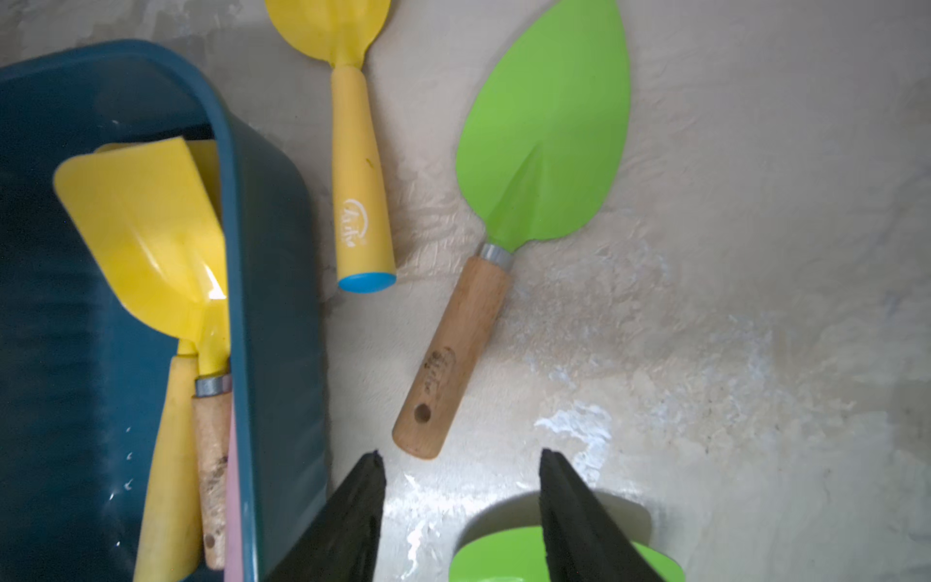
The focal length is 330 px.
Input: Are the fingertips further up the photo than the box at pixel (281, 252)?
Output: no
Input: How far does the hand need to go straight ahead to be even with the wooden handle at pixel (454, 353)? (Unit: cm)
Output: 4.9 centimeters
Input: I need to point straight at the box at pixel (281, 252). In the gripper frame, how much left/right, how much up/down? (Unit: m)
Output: 0.077 meters left; 0.038 meters up
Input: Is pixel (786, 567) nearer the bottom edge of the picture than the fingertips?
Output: yes
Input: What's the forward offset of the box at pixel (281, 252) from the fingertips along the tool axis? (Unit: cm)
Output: 6.9 centimeters
